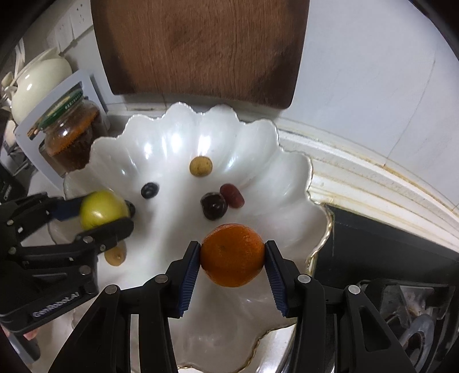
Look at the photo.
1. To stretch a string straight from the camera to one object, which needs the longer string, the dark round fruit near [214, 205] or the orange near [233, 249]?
the dark round fruit
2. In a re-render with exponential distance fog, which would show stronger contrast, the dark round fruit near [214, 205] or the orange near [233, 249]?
the orange
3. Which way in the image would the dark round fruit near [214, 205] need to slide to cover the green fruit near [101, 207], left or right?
left
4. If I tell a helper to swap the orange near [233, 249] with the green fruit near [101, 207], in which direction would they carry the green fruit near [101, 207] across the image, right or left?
right
